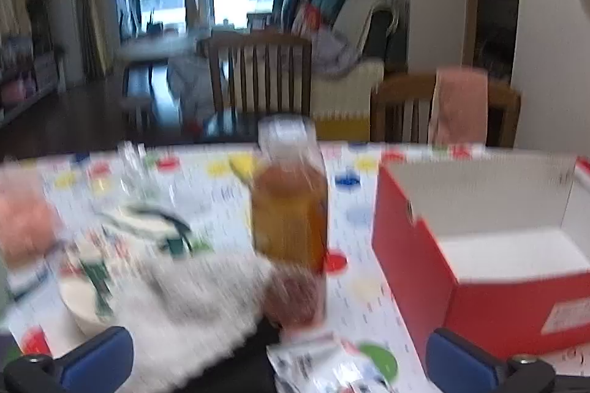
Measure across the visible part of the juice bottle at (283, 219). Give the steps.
True size: about 6.0 cm
Edges: (252, 219), (327, 219)
Size in pixels = 327 - 252 = 75 px
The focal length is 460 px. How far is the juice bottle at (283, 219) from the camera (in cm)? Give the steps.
Distance = focal length * true size / size in pixels = 460 * 6.0 / 75 = 36.8 cm
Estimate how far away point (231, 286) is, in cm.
35.8
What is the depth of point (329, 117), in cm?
203.3
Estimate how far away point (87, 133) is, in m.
3.02
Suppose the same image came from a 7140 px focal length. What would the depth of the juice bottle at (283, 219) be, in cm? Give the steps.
Distance = focal length * true size / size in pixels = 7140 * 6.0 / 75 = 571.2 cm
